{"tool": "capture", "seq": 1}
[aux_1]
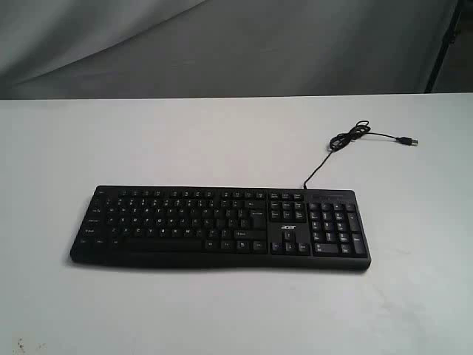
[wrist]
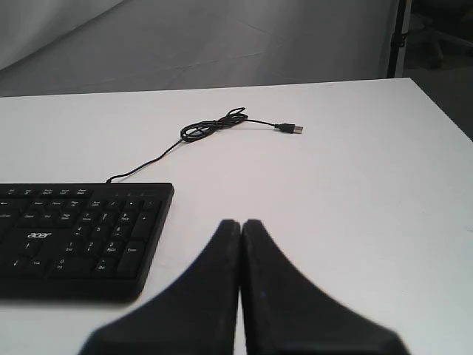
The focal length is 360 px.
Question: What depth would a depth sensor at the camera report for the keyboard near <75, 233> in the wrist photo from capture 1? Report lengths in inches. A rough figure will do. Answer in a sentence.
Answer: The scene depth at the keyboard near <75, 233> in the wrist photo from capture 1 is 13 in.

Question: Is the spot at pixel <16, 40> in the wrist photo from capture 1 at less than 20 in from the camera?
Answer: nope

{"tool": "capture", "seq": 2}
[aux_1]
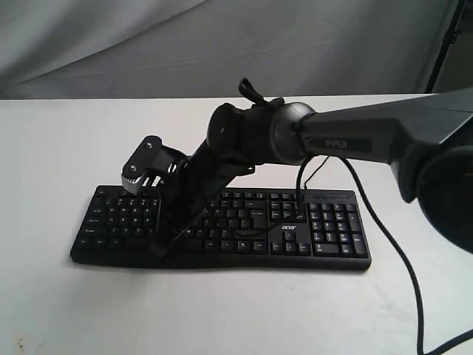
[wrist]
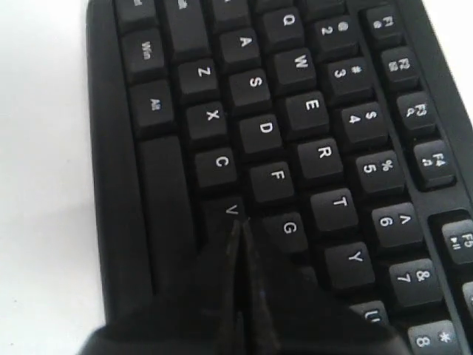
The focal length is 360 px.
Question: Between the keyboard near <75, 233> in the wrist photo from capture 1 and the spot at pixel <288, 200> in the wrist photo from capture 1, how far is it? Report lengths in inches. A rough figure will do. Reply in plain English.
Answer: Straight-line distance, the spot at pixel <288, 200> in the wrist photo from capture 1 to the keyboard near <75, 233> in the wrist photo from capture 1: 8 in.

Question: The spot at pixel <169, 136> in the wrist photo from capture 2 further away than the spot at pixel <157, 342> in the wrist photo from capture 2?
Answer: yep

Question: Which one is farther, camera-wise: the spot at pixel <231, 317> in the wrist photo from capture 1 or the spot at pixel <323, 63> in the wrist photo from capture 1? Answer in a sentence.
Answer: Between the spot at pixel <231, 317> in the wrist photo from capture 1 and the spot at pixel <323, 63> in the wrist photo from capture 1, the one lying at greater depth is the spot at pixel <323, 63> in the wrist photo from capture 1.

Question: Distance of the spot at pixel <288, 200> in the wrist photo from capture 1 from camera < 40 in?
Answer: yep

